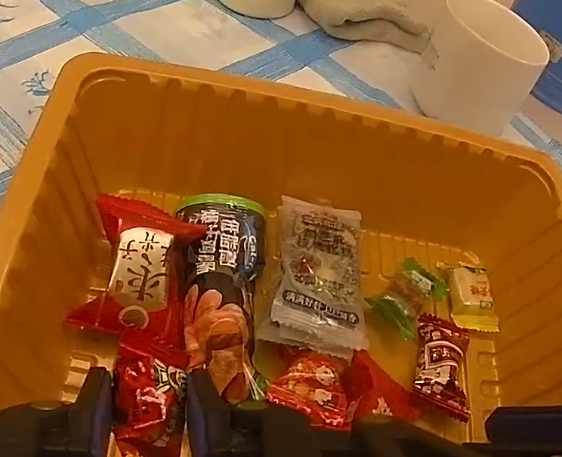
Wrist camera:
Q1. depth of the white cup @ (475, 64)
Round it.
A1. Approx. 34 cm

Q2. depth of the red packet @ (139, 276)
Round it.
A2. Approx. 23 cm

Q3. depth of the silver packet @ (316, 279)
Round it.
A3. Approx. 25 cm

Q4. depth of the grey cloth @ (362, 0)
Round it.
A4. Approx. 43 cm

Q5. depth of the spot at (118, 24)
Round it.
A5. Approx. 38 cm

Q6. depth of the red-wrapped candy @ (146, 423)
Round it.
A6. Approx. 14 cm

